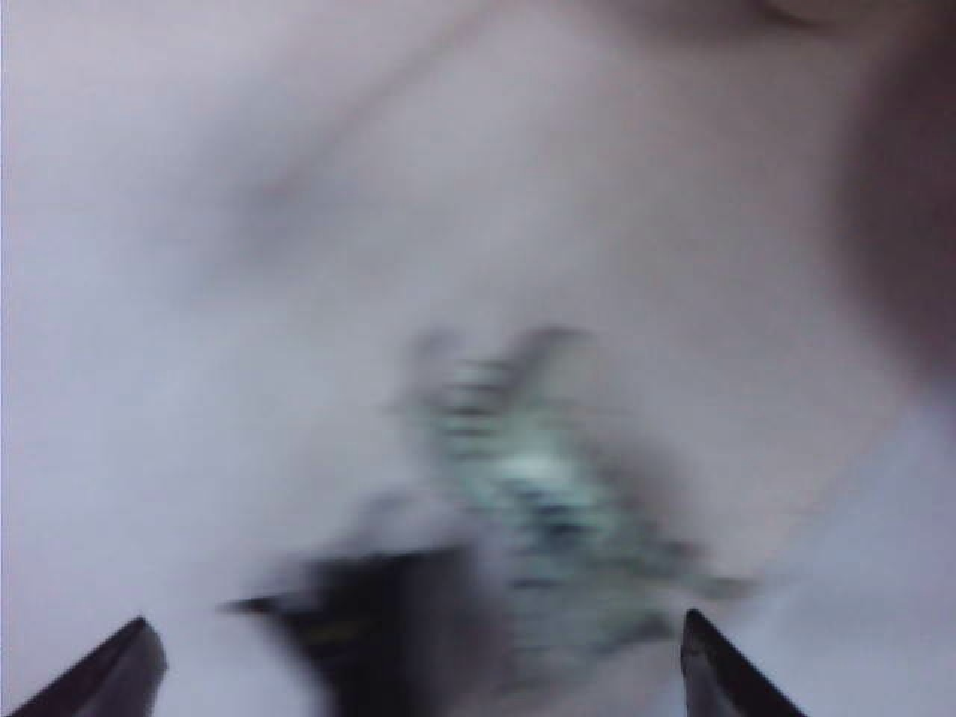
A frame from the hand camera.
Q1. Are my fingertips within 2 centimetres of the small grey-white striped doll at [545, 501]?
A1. No.

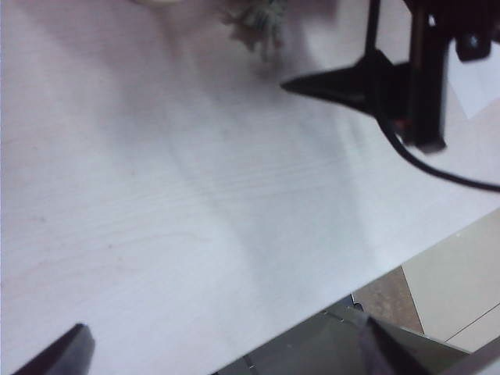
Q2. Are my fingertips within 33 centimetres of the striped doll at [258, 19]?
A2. Yes.

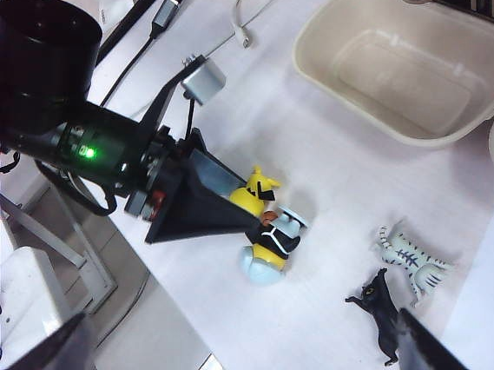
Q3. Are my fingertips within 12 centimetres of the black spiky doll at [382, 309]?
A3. No.

